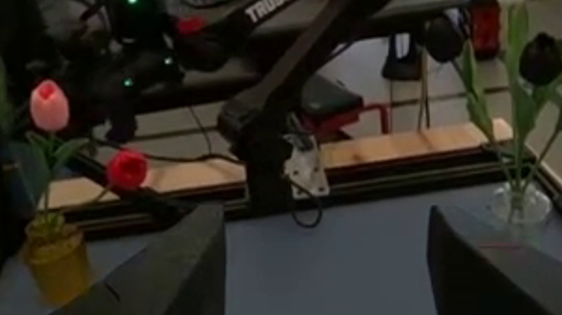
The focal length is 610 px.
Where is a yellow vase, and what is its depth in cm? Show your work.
Position in the image: (55, 254)
Edge pixels: (32, 271), (85, 245)
Apparent size = sqrt((85 - 32)**2 + (271 - 245)**2) = 59 px
True size ~ 6.5 cm
Distance from the camera = focal length * true size / apparent size = 610 * 6.5 / 59 = 67.2 cm
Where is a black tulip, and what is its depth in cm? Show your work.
Position in the image: (540, 66)
Edge pixels: (541, 34), (541, 84)
Apparent size = 84 - 34 = 50 px
True size ~ 4.1 cm
Distance from the camera = focal length * true size / apparent size = 610 * 4.1 / 50 = 50.0 cm
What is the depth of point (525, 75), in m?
0.497
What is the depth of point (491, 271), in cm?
7.9
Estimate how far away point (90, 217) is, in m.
0.866
